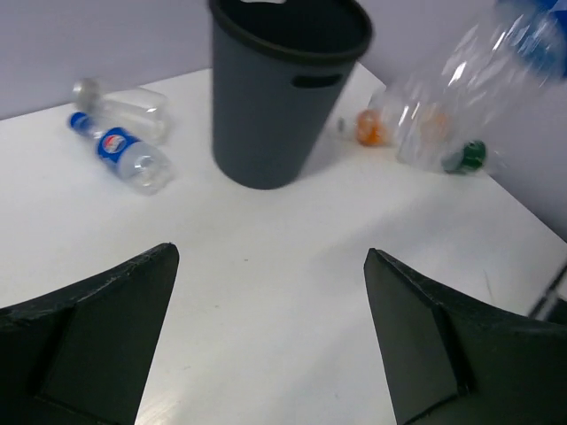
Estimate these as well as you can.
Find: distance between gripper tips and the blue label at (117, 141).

39.8cm

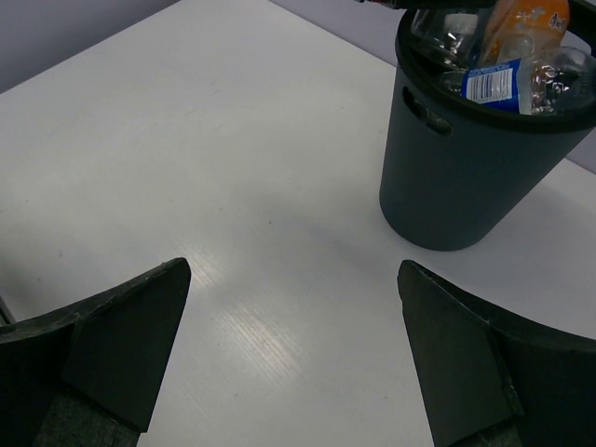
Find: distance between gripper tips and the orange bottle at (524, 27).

31.1cm

